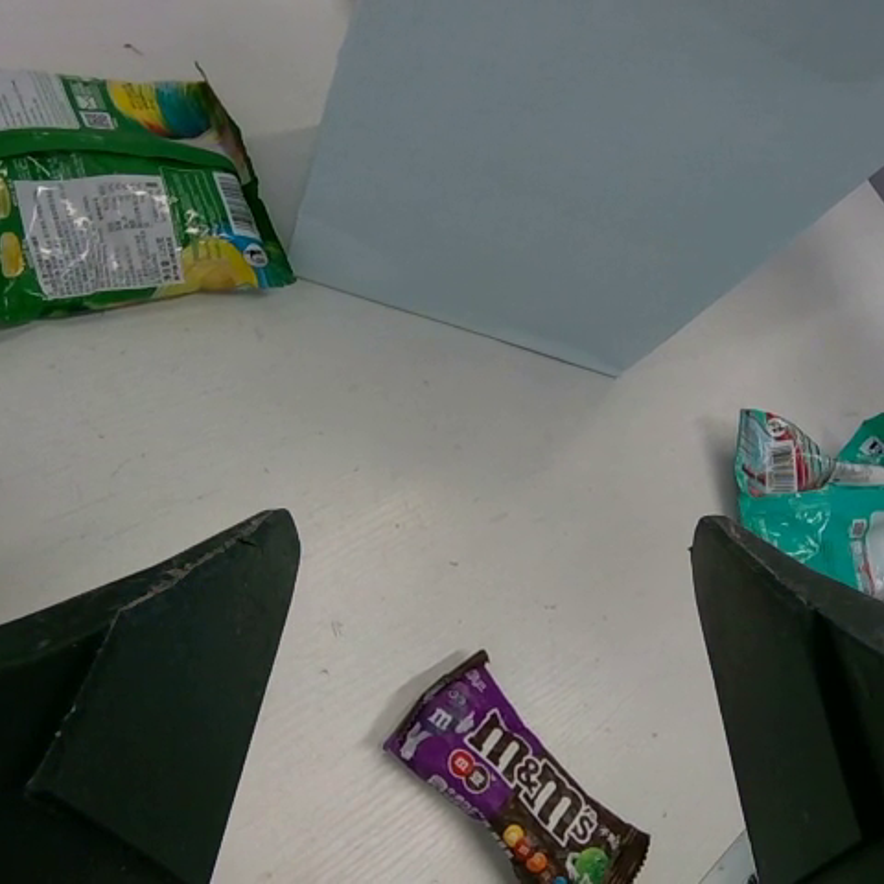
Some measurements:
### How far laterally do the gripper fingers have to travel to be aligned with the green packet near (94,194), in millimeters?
left 181 mm

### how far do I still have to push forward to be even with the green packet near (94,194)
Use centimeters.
20.2 cm

